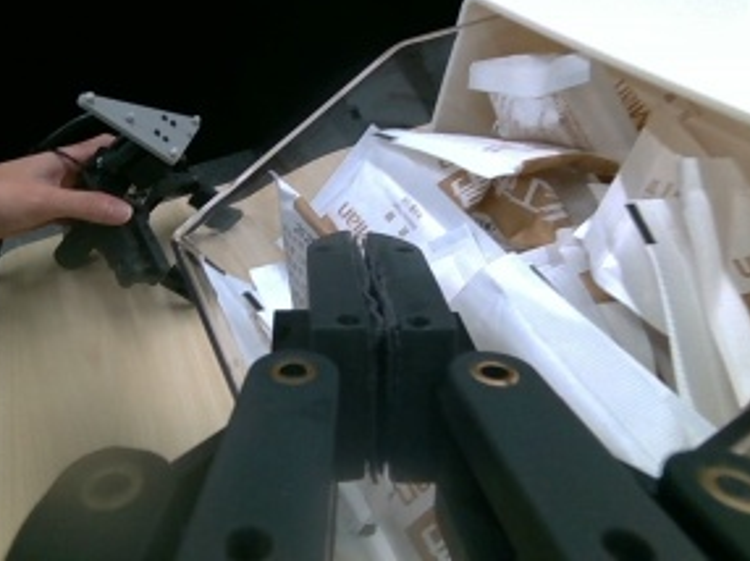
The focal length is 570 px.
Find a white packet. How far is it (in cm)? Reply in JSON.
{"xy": [552, 90], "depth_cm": 16.0}
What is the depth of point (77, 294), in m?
0.459
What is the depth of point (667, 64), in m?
0.127
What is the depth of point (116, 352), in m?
0.409
